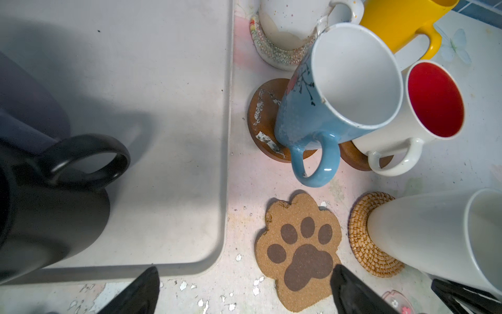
lateral offset of the paw coaster at column 297, row 245 from the gripper fingers (centimetres)? -> 6.7 right
lateral offset of the black mug at column 55, row 206 from the gripper fingers (centimetres)? -> 12.4 left
In the approach direction, what's the distance between the fingertips and the paw coaster at column 297, row 245 (centimetres)? Just the number. -> 9.3
How far ahead, along the approach direction, is the black mug at column 55, row 206 from the gripper fingers (centimetres)? Just the number. -> 3.4
